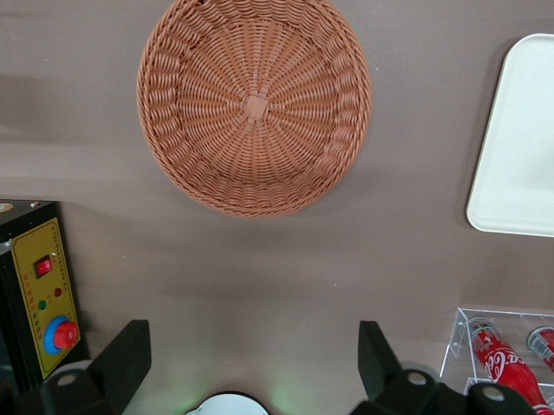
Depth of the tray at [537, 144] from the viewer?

480 millimeters

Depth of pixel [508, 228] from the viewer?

519 millimeters

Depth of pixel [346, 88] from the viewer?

450 millimeters

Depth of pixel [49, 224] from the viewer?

539 millimeters

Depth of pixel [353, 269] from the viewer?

561 millimeters

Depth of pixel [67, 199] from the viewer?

560 millimeters

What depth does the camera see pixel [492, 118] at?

472 millimeters

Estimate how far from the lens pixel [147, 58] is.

431 millimeters

